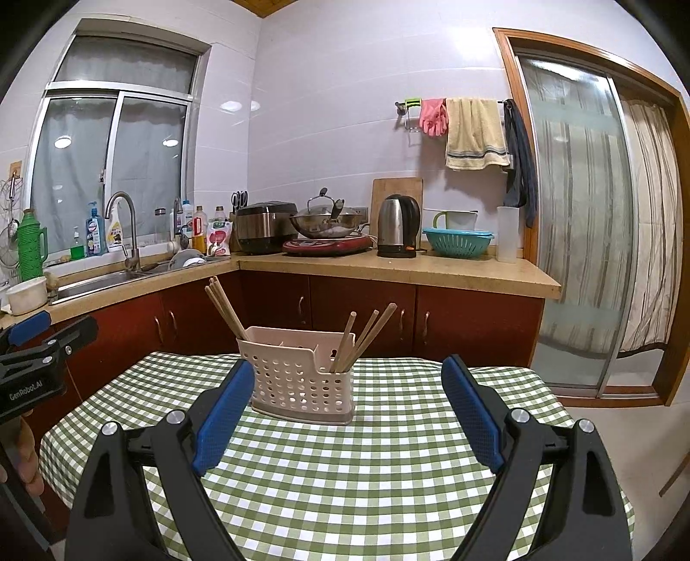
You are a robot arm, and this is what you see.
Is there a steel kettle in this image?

yes

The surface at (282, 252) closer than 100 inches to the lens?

yes

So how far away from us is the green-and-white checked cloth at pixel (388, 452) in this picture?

13.2 inches

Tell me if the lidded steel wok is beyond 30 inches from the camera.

yes

